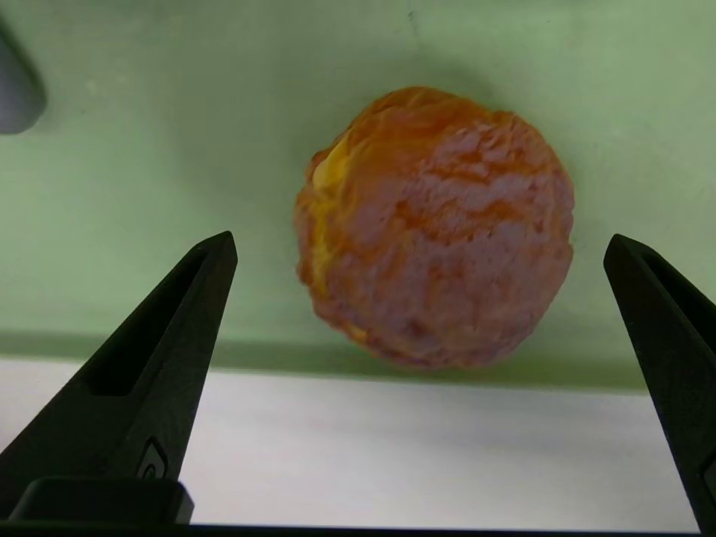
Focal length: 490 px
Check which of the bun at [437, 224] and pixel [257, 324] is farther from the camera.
Pixel [257, 324] is the farther one.
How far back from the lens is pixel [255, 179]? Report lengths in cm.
The depth is 16.5 centimetres.
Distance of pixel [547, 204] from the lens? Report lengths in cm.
I'd estimate 10.8 centimetres.
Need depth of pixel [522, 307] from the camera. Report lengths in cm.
Estimated at 11.9 centimetres.
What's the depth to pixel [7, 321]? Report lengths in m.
It's about 0.219 metres away.
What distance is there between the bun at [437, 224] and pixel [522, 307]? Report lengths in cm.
That's roughly 3.2 centimetres.
